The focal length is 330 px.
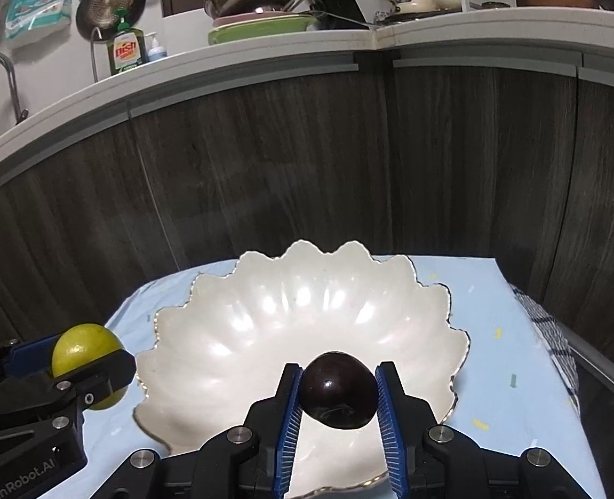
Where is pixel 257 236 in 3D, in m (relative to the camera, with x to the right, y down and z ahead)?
(-0.090, -0.024, 0.599)

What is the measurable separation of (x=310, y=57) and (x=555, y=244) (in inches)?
18.46

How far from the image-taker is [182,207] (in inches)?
20.65

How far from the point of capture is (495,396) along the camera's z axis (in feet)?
0.753

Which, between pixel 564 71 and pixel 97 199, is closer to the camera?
pixel 564 71

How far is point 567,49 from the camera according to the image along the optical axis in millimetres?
215

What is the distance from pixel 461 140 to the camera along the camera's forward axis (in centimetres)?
42.7

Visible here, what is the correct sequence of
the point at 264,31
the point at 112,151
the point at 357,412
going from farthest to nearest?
1. the point at 264,31
2. the point at 112,151
3. the point at 357,412

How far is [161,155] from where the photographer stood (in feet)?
1.560

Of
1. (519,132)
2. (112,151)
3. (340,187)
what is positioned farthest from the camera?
(340,187)

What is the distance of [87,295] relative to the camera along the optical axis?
50.7 centimetres

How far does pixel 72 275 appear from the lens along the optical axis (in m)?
0.482

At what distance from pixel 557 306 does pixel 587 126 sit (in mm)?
234

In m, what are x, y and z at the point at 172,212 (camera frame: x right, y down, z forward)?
(-0.227, -0.066, 0.521)

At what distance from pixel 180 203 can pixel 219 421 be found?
37.5cm

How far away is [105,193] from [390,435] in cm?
54.3

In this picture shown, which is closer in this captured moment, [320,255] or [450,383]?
[450,383]

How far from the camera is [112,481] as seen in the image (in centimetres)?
4.9

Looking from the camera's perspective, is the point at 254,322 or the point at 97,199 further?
the point at 97,199

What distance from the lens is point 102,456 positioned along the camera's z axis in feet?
0.754

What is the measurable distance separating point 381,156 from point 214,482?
2.094ft

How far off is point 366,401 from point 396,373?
0.047 ft

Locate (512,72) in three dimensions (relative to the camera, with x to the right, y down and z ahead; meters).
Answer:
(0.237, -0.224, 0.298)
